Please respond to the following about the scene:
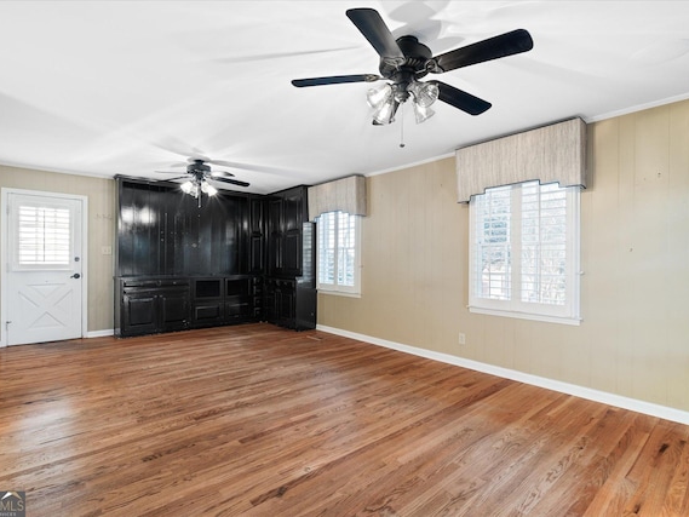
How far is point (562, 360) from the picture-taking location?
3.54 m

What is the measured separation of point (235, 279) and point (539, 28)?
6.05 meters

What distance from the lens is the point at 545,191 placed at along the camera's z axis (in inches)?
142

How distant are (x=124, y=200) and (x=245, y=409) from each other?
14.7ft

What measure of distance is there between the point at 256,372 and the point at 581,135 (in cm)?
397

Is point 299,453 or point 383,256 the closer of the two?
point 299,453

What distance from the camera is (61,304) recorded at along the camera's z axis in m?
5.36

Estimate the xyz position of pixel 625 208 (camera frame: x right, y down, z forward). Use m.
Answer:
(2.44, -0.43, 3.21)

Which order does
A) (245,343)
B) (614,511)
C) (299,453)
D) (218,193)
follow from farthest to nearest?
1. (218,193)
2. (245,343)
3. (299,453)
4. (614,511)

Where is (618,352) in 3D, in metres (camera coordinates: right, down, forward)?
(2.39, 0.83, 3.23)

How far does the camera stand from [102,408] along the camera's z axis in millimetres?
2949

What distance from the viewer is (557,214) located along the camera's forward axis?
3.55 metres

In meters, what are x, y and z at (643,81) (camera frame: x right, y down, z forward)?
(2.21, -1.31, 2.75)

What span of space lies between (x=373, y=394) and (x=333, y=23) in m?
2.94

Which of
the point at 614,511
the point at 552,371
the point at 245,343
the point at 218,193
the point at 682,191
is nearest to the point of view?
the point at 614,511

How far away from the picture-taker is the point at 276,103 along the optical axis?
9.95ft

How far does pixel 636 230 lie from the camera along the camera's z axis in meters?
3.16

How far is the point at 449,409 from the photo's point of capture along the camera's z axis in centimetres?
307

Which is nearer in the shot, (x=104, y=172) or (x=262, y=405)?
(x=262, y=405)

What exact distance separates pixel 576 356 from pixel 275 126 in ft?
11.9

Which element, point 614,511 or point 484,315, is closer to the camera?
point 614,511

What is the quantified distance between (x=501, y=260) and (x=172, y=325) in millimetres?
5218

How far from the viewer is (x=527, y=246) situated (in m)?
3.75
